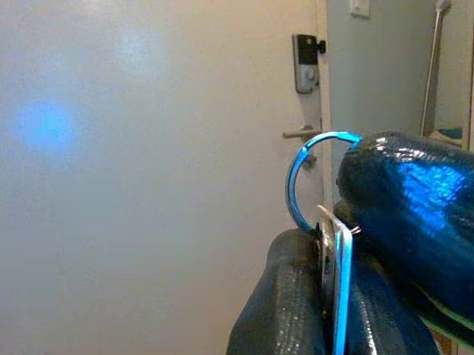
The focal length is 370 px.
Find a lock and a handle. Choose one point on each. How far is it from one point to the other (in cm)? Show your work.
Lock: at (305, 63), depth ~ 90.2 cm
Handle: at (301, 134), depth ~ 92.3 cm
Gap across the image ~ 17.5 cm
Depth gap = 92.3 - 90.2 = 2.1 cm
Distance = sqrt(gap across the image**2 + depth gap**2) = sqrt(17.5**2 + 2.1**2) = 17.6 cm
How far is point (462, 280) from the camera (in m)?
0.064
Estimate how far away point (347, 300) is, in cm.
6.4
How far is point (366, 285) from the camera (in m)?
0.069
